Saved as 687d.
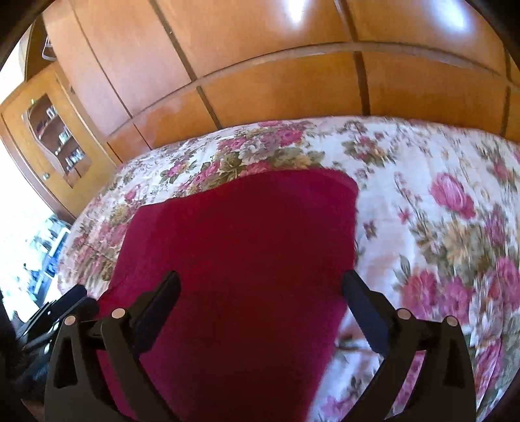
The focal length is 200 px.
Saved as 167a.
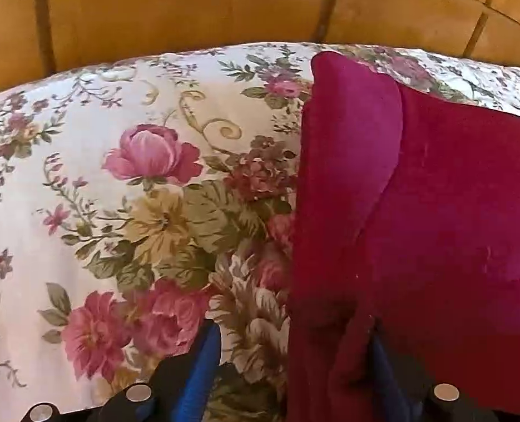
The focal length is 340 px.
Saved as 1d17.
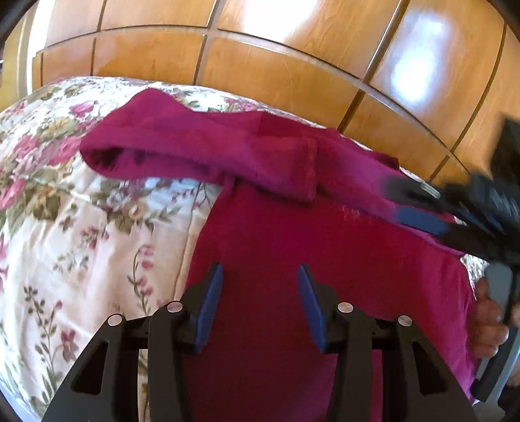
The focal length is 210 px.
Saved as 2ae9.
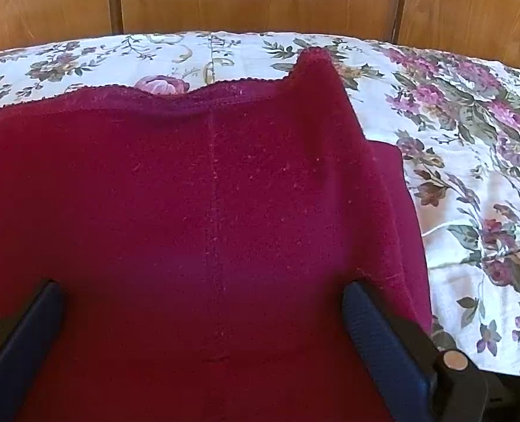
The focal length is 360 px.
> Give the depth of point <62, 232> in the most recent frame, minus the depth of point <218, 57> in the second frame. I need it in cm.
-22.2 cm.
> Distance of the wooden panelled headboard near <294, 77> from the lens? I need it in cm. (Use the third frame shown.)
Roughly 42.8 cm.
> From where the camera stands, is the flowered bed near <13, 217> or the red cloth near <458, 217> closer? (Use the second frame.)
The red cloth.
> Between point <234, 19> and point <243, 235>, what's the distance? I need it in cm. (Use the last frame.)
Roughly 41.8 cm.
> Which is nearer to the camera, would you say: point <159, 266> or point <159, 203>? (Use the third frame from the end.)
Point <159, 266>.
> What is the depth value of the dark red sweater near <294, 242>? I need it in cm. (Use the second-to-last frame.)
Roughly 16.1 cm.
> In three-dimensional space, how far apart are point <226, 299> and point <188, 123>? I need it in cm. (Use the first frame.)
Roughly 59.7 cm.
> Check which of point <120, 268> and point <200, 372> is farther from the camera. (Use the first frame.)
Point <120, 268>.
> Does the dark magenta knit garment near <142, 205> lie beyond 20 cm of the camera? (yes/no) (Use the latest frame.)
No.
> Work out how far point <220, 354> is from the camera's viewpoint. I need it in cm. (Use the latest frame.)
Roughly 10.4 cm.
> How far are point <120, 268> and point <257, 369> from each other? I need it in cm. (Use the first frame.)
Roughly 18.6 cm.
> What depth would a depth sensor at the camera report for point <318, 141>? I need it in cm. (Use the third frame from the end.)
Roughly 15.6 cm.
